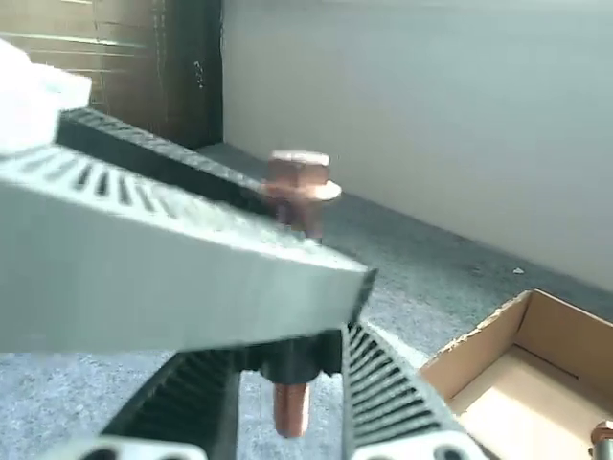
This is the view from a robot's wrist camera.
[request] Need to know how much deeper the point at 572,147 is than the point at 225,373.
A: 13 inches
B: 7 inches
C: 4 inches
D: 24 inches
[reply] A
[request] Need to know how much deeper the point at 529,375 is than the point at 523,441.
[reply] 2 inches
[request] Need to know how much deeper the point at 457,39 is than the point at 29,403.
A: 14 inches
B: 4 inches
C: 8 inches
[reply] C
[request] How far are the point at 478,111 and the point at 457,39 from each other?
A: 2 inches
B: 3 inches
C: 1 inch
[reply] B
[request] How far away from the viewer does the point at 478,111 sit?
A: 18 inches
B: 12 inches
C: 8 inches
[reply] A
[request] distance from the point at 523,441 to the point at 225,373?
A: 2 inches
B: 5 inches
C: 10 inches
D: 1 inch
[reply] C
